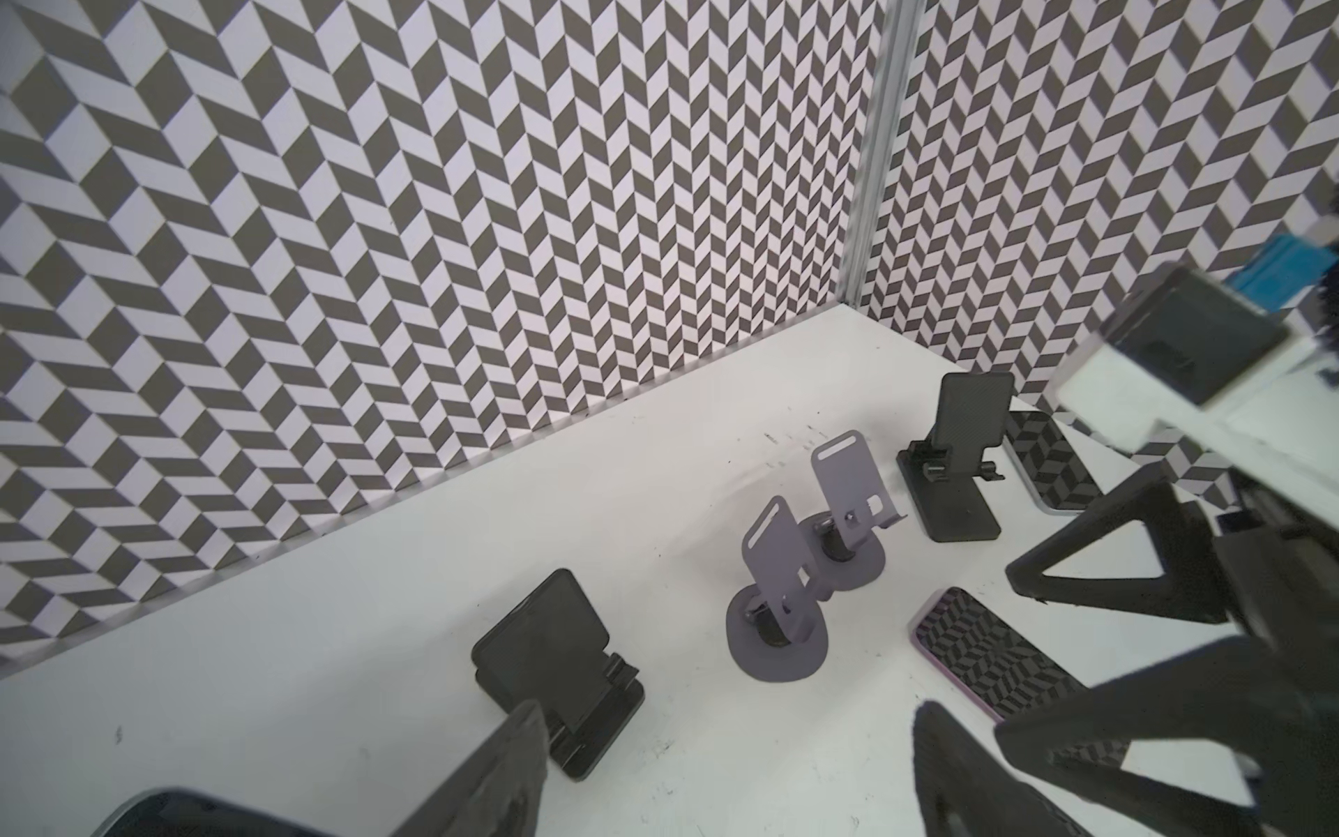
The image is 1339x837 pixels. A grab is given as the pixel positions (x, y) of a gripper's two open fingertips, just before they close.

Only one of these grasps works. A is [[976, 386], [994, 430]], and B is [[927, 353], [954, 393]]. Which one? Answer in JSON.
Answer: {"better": "A", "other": "misses"}

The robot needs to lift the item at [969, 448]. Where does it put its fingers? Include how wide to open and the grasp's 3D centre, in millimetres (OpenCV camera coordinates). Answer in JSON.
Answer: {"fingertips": [[924, 406], [1017, 406]], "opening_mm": 87, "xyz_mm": [230, -44, 434]}

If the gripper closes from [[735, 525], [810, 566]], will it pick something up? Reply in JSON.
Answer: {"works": true}

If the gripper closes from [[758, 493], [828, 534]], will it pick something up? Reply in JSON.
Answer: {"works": false, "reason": "slips"}

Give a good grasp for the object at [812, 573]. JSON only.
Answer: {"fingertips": [[729, 592], [800, 511]]}

